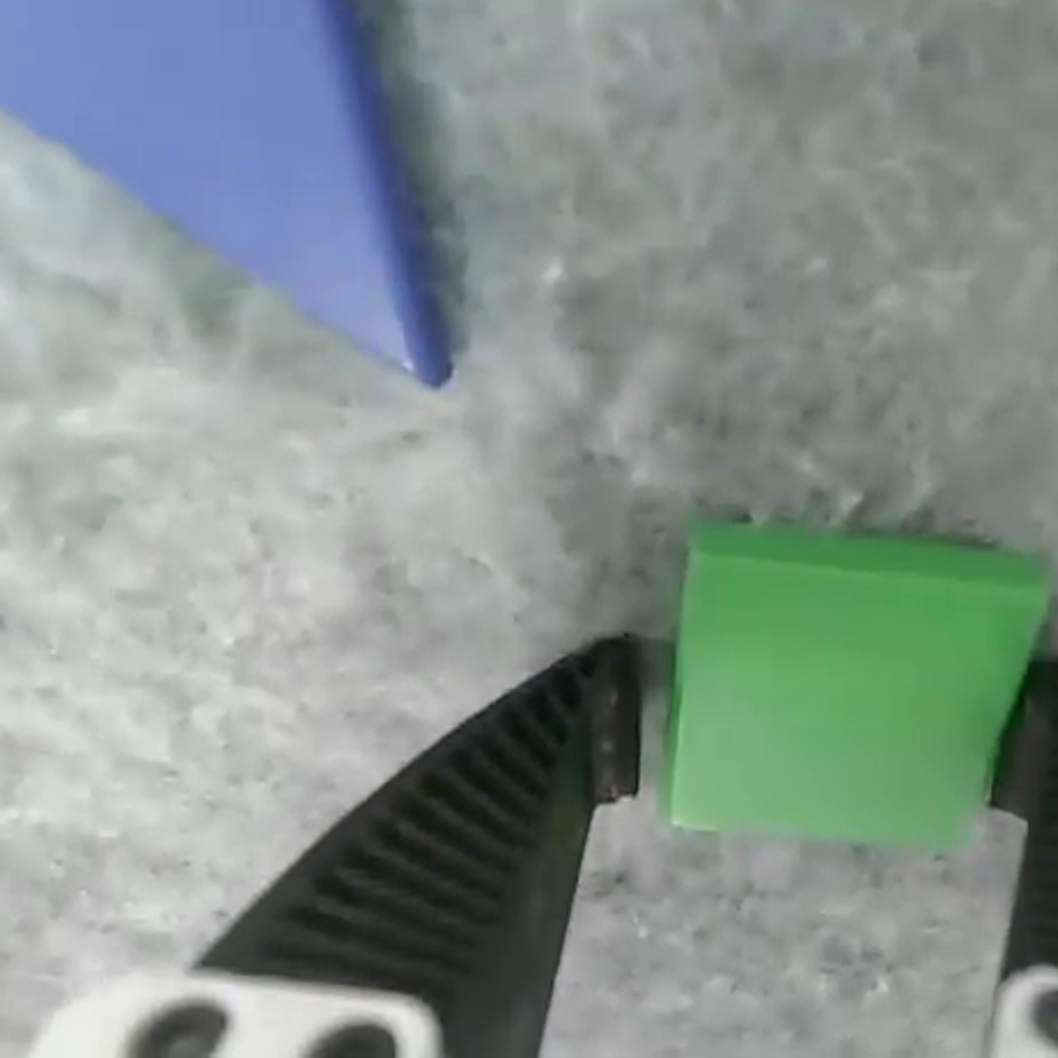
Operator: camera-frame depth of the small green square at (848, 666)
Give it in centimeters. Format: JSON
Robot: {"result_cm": 10.6}
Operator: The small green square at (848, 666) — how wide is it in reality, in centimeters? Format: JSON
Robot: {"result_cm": 3.4}
